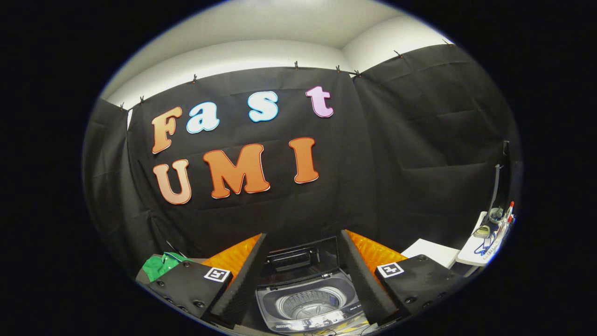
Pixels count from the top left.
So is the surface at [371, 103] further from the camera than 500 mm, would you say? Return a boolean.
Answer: True
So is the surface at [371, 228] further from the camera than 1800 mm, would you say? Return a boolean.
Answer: False
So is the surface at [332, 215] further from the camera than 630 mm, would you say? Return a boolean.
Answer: True
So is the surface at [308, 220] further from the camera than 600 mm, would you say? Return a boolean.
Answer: True
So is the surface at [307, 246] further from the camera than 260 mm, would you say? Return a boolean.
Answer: True
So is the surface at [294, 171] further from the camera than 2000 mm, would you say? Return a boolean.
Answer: False
